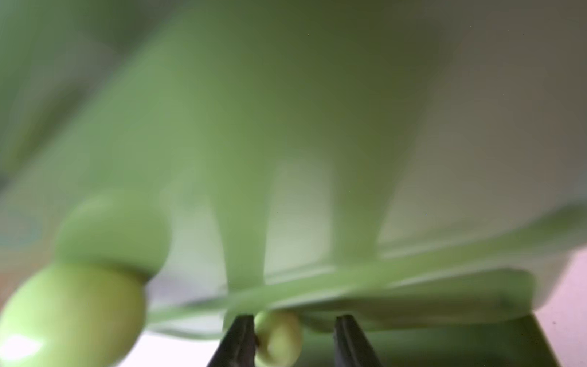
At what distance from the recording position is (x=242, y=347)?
0.08 m

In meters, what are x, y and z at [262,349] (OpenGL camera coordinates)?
(-0.012, -0.061, -0.095)

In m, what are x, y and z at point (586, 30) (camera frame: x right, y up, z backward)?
(0.043, 0.021, -0.035)

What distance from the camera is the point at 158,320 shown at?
4.32 inches

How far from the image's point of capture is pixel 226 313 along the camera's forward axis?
10.2 centimetres

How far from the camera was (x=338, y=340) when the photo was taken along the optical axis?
0.08 metres

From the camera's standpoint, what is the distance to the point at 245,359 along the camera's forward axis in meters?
0.08

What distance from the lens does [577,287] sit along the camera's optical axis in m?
0.14

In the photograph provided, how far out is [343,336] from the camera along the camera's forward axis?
0.269 ft

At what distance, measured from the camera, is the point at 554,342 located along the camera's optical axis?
13.1cm

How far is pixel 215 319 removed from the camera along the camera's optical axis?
0.11 m
